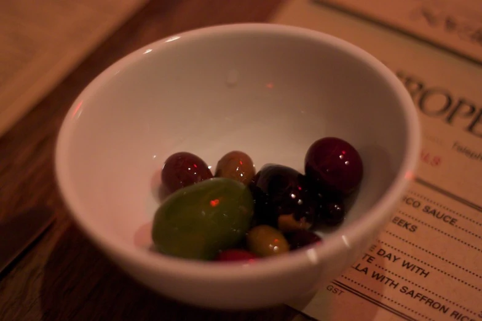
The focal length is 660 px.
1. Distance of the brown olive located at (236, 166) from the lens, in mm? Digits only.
214
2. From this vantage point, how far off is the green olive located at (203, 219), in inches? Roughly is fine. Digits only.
7
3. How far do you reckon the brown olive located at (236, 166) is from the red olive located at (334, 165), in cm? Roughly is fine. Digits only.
3
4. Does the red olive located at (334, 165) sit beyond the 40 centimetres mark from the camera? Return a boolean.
false
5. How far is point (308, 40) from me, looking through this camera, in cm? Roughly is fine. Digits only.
22
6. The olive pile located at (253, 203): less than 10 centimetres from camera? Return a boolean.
false
